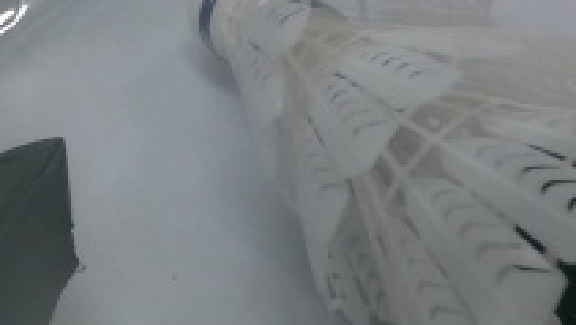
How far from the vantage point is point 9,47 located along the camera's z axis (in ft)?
0.62

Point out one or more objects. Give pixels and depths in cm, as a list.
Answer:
- shuttlecock (399, 162): 8.1 cm

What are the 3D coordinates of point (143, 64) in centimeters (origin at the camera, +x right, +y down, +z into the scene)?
(-4.4, -3.0, 17.8)

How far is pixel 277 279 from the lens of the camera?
0.14m

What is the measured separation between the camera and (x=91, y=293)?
13.9cm

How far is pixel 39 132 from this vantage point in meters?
0.17

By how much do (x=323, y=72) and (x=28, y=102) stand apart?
119 millimetres

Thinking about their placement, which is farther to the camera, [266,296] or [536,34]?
[536,34]

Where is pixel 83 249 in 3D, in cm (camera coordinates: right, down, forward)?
(-5.1, 2.2, 14.6)

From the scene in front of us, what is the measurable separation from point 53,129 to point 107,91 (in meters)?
0.02

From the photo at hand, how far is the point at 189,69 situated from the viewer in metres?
0.17

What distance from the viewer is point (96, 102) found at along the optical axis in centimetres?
17.2

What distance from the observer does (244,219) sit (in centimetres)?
14.5

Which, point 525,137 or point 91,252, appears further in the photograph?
point 91,252

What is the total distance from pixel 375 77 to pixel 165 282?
0.254 ft

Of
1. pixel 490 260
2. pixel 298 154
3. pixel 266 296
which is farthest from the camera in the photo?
pixel 266 296

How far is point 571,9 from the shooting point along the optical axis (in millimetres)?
167
